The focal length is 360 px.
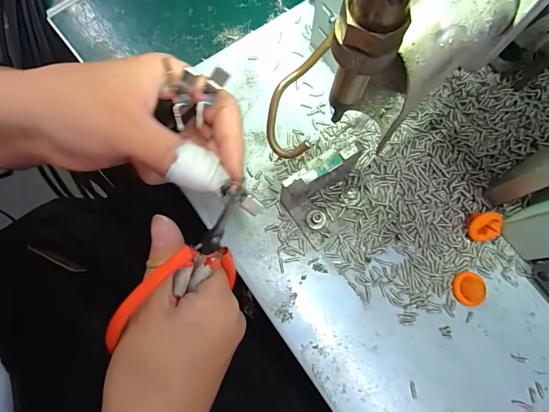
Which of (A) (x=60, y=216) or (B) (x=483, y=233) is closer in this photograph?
(B) (x=483, y=233)

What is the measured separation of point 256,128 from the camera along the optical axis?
9.55 inches

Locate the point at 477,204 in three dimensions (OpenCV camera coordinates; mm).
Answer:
(131, -1, 230)

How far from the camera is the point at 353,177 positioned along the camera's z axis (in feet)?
0.763

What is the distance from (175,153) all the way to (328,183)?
10.6 cm

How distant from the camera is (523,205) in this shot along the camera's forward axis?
0.714ft

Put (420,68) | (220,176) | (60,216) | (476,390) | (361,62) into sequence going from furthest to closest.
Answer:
(60,216) > (476,390) > (220,176) > (420,68) > (361,62)

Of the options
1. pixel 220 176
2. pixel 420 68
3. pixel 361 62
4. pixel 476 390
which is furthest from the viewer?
pixel 476 390

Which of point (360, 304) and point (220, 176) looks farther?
point (360, 304)

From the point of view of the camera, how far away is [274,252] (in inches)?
8.78

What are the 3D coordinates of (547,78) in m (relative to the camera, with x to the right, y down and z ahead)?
(0.192, -0.090, 0.251)

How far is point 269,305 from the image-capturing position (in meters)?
0.215

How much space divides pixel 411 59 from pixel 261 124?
0.438ft

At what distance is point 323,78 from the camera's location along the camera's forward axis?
0.253 metres

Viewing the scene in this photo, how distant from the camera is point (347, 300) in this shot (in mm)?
217

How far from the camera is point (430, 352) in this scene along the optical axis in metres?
0.211

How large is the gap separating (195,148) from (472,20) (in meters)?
0.120

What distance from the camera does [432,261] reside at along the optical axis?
22.2 centimetres

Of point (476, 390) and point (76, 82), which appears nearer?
point (76, 82)

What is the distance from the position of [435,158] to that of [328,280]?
4.25 inches

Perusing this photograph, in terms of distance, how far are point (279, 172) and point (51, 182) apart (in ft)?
0.673

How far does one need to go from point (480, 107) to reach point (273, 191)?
0.508 feet

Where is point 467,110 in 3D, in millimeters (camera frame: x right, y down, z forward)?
(133, -66, 245)
